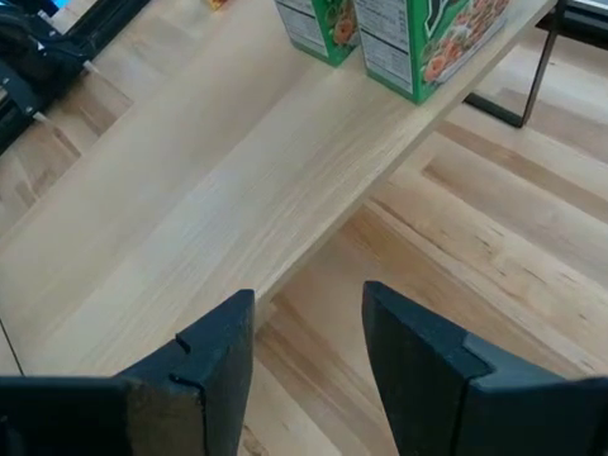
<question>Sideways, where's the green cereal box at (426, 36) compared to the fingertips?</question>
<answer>right 65 millimetres</answer>
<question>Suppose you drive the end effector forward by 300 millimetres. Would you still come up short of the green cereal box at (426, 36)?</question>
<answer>no</answer>
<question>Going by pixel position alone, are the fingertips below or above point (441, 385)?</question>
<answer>above</answer>
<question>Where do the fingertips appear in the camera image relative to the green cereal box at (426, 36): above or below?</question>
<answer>below</answer>
